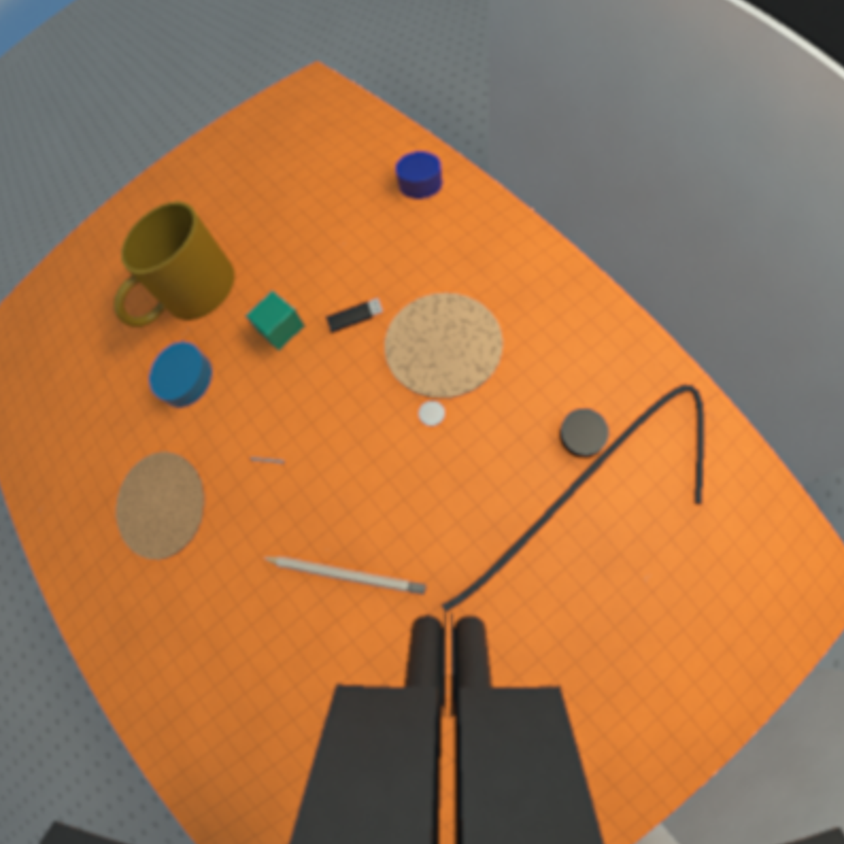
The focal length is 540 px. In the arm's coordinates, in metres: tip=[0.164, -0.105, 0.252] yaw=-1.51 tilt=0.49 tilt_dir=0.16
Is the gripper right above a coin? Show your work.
Coin: pixel (432, 413)
Where the gripper would land: (467, 610)
Offset right in the picture: about -0.027 m
Offset up in the picture: about 0.149 m
Picture right, in the arm's axes = (cos(yaw), sin(yaw)) = (cos(-1.51), sin(-1.51)) = (0.061, -0.998)
Picture up, in the arm's axes = (-sin(yaw), cos(yaw)) = (0.998, 0.061)
Move = offset right * picture right + offset up * picture up = -0.027 * (0.061, -0.998) + 0.149 * (0.998, 0.061) = (0.147, 0.036) m
Target = tip + move = (0.164, -0.105) + (0.147, 0.036) = (0.311, -0.069) m
Distance to move = sqrt(0.147^2 + 0.036^2) = 0.151 m
Lined up (within 0.02 m)? 0.151 >= 0.02, so no
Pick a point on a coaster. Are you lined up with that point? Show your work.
Coaster: pixel (443, 345)
Where the gripper would land: (467, 610)
Offset right in the picture: about -0.019 m
Offset up in the picture: about 0.207 m
Picture right, in the arm's axes = (cos(yaw), sin(yaw)) = (cos(-1.51), sin(-1.51)) = (0.061, -0.998)
Picture up, in the arm's axes = (-sin(yaw), cos(yaw)) = (0.998, 0.061)
Move = offset right * picture right + offset up * picture up = -0.019 * (0.061, -0.998) + 0.207 * (0.998, 0.061) = (0.205, 0.032) m
Target = tip + move = (0.164, -0.105) + (0.205, 0.032) = (0.369, -0.073) m
Distance to move = sqrt(0.205^2 + 0.032^2) = 0.207 m
Lined up (within 0.02 m)? 0.207 >= 0.02, so no
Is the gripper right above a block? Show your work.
Block: pixel (275, 319)
Where the gripper would land: (467, 610)
Offset right in the picture: about -0.155 m
Offset up in the picture: about 0.224 m
Picture right, in the arm's axes = (cos(yaw), sin(yaw)) = (cos(-1.51), sin(-1.51)) = (0.061, -0.998)
Picture up, in the arm's axes = (-sin(yaw), cos(yaw)) = (0.998, 0.061)
Move = offset right * picture right + offset up * picture up = -0.155 * (0.061, -0.998) + 0.224 * (0.998, 0.061) = (0.214, 0.168) m
Target = tip + move = (0.164, -0.105) + (0.214, 0.168) = (0.378, 0.063) m
Distance to move = sqrt(0.214^2 + 0.168^2) = 0.272 m
Lined up (within 0.02 m)? 0.272 >= 0.02, so no
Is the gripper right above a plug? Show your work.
Plug: pixel (353, 315)
Where the gripper would land: (467, 610)
Offset right in the picture: about -0.095 m
Offset up in the picture: about 0.236 m
Picture right, in the arm's axes = (cos(yaw), sin(yaw)) = (cos(-1.51), sin(-1.51)) = (0.061, -0.998)
Picture up, in the arm's axes = (-sin(yaw), cos(yaw)) = (0.998, 0.061)
Move = offset right * picture right + offset up * picture up = -0.095 * (0.061, -0.998) + 0.236 * (0.998, 0.061) = (0.230, 0.109) m
Target = tip + move = (0.164, -0.105) + (0.230, 0.109) = (0.394, 0.004) m
Distance to move = sqrt(0.230^2 + 0.109^2) = 0.255 m
Lined up (within 0.02 m)? 0.255 >= 0.02, so no
